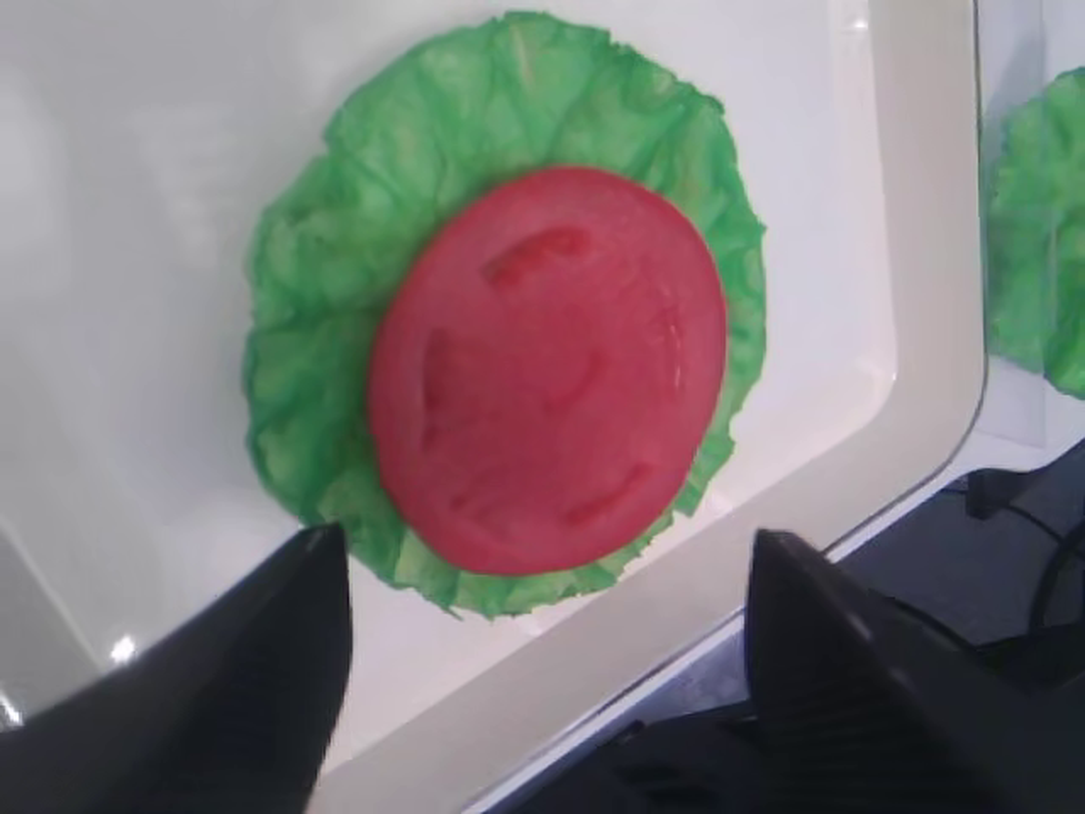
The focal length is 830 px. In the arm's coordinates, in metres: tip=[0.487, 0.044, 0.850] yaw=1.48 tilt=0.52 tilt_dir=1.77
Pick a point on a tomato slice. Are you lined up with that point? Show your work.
Tomato slice: pixel (548, 360)
Spot straight below the gripper: (446, 477)
Error right in the image ≈ 0.020 m
Error up in the image ≈ 0.020 m
Image right, in the arm's axes = (cos(yaw), sin(yaw)) = (cos(1.48), sin(1.48)) = (0.091, 0.996)
Image up, in the arm's axes = (-sin(yaw), cos(yaw)) = (-0.996, 0.091)
Move = error right × image right + error up × image up = 0.020 × (0.091, 0.996) + 0.020 × (-0.996, 0.091) = (-0.018, 0.022) m
Target = tip + move = (0.487, 0.044) + (-0.018, 0.022) = (0.469, 0.066) m
Length of the move = √((-0.018)² + 0.022²) = 0.028 m
Lined up (within 0.02 m)? 0.028 ≥ 0.02, so no
